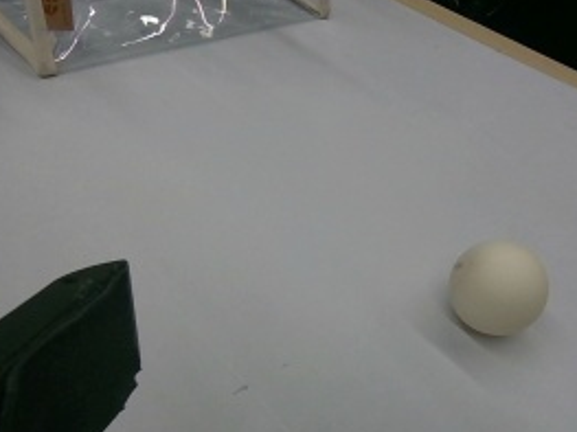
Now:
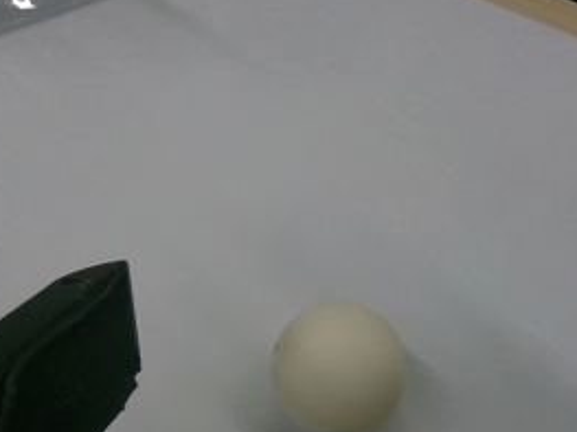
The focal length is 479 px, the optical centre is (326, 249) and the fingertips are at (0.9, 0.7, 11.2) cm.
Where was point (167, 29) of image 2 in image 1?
[304, 62]
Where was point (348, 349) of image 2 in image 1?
[517, 264]
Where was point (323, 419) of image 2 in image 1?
[486, 316]
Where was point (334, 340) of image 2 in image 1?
[508, 259]
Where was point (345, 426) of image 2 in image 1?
[499, 324]
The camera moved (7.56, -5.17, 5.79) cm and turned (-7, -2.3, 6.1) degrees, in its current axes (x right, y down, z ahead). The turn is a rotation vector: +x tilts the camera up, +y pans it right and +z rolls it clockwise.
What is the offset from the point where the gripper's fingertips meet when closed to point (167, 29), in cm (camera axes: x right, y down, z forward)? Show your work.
Match in image 1: (304, 62)
Lens distortion: small
With the camera's turn undone = (304, 62) rotated by (7, 2.3, -6.1) degrees = (298, -6)
Parallax in x = 298 - 167 = 131 px
Pixels from centre = 298 - 326 = -28 px
Depth = (focal length * move right - pixels from centre * move ahead) / parallax = (479 * 7.56 - (-28) * 5.79) / 131 = (3621.24 - (-162.12)) / 131 = 3783.36 / 131 = 28.9 cm
Right of the camera = (x - centre x) * depth / focal length = (167 - 326) * 28.9 / 479 = -9.6 cm
Down from the camera = (y - centre y) * depth / focal length = (29 - 249) * 28.9 / 479 = -13.3 cm
Offset = (right, down, depth) - fingertips = (-9.6, -13.3, 28.9) - (0.9, 0.7, 11.2) = (-10.5, -14.0, 17.7) cm
Between the fingers? no
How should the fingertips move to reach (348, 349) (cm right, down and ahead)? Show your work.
Match in image 1: (517, 264)
Lens distortion: small
With the camera's turn undone = (517, 264) rotated by (7, 2.3, -6.1) degrees = (538, 183)
Parallax in x = 538 - 348 = 190 px
Pixels from centre = 538 - 326 = 212 px
Depth = (focal length * move right - pixels from centre * move ahead) / parallax = (479 * 7.56 - 212 * 5.79) / 190 = (3621.24 - 1227.48) / 190 = 2393.76 / 190 = 12.6 cm
Right of the camera = (x - centre x) * depth / focal length = (348 - 326) * 12.6 / 479 = 0.6 cm
Down from the camera = (y - centre y) * depth / focal length = (349 - 249) * 12.6 / 479 = 2.6 cm
Offset = (right, down, depth) - fingertips = (0.6, 2.6, 12.6) - (0.9, 0.7, 11.2) = (-0.3, 1.9, 1.4) cm
Between the fingers? no
